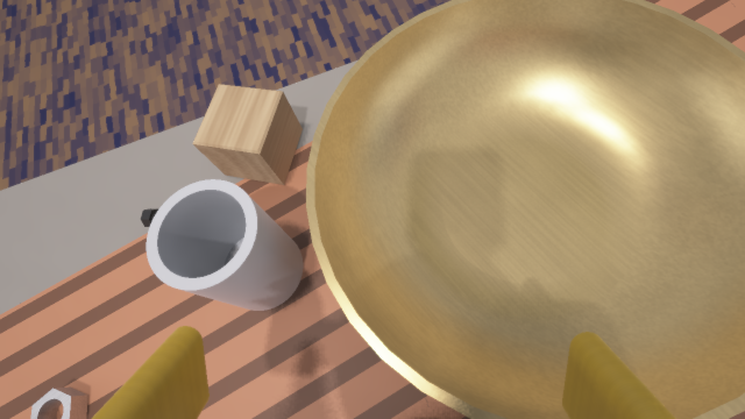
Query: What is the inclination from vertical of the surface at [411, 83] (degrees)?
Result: 42
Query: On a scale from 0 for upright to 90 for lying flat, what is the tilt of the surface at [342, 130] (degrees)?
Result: 26
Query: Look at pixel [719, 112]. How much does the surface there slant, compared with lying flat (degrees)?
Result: 59
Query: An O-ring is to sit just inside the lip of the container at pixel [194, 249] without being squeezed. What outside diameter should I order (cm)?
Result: 2.9
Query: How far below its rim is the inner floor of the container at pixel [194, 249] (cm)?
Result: 4.3
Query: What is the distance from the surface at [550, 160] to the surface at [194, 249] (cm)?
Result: 14.6
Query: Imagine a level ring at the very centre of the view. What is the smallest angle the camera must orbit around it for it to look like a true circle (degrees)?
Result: 23
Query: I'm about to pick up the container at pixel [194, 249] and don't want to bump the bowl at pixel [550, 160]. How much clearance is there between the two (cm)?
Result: 1.3
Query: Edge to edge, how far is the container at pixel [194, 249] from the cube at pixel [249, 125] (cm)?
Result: 2.2
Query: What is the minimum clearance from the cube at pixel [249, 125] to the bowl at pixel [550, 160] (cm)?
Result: 2.6
